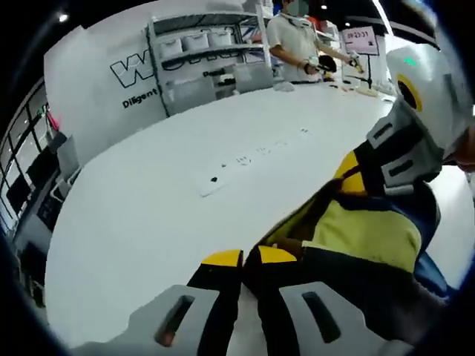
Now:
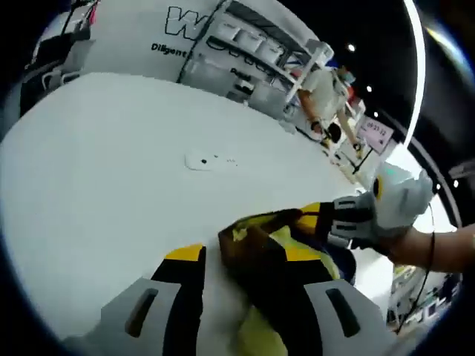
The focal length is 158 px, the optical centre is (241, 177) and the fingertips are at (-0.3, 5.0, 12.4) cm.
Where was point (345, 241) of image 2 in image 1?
[409, 187]
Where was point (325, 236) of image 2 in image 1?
[382, 192]
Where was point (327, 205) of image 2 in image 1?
[363, 148]
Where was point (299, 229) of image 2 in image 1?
[349, 195]
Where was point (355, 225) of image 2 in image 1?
[409, 157]
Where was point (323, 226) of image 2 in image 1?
[373, 181]
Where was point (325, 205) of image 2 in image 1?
[361, 150]
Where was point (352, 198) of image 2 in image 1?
[386, 119]
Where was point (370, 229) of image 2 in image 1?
[431, 154]
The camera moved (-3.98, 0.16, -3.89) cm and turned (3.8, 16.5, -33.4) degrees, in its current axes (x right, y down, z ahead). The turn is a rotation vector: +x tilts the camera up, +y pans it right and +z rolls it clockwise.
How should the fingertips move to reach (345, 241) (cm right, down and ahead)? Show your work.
Match in image 1: (409, 187)
Lens distortion: too large to triangulate
Estimated depth ≈ 14.9 cm
Right of the camera ≈ 12.6 cm
Down from the camera ≈ 7.7 cm
From the fingertips = (right, down, depth) − fingertips = (12.6, 7.7, 14.9) − (-0.3, 5.0, 12.4) = (12.9, 2.7, 2.5) cm
Between the fingers? no
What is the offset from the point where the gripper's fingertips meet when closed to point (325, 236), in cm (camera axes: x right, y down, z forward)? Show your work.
Match in image 1: (382, 192)
Lens distortion: too large to triangulate
Estimated depth ≈ 16.8 cm
Right of the camera ≈ 10.6 cm
Down from the camera ≈ 7.4 cm
From the fingertips = (right, down, depth) − fingertips = (10.6, 7.4, 16.8) − (-0.3, 5.0, 12.4) = (10.9, 2.4, 4.4) cm
Between the fingers? no
